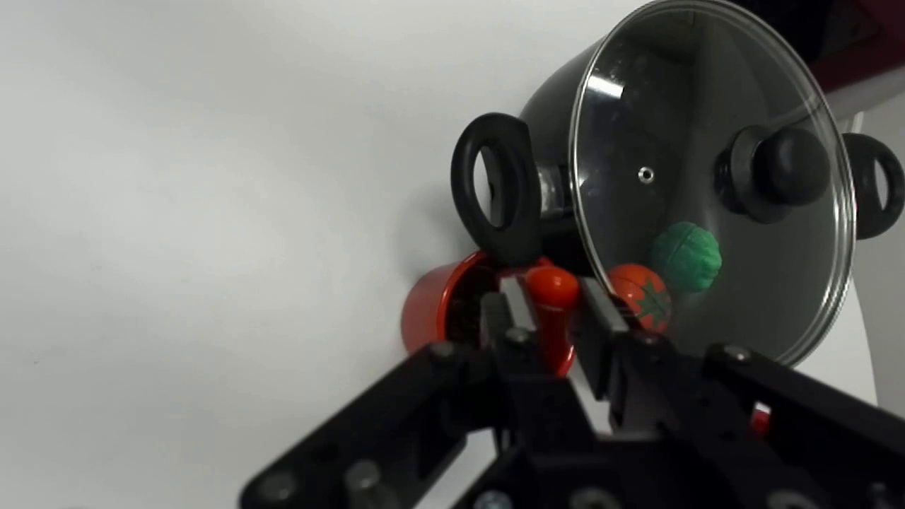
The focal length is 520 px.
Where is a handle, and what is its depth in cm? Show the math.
Location: (495, 136)
Opposite edges: (493, 113), (497, 261)
Size in pixels = sqrt((497 - 493)**2 + (261 - 113)**2) = 148 px
Real size ~ 7.6 cm
Depth = focal length * real size / size in pixels = 520 * 7.6 / 148 = 26.7 cm
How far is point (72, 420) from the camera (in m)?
0.28
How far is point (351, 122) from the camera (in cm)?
35.0
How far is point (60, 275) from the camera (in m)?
0.28
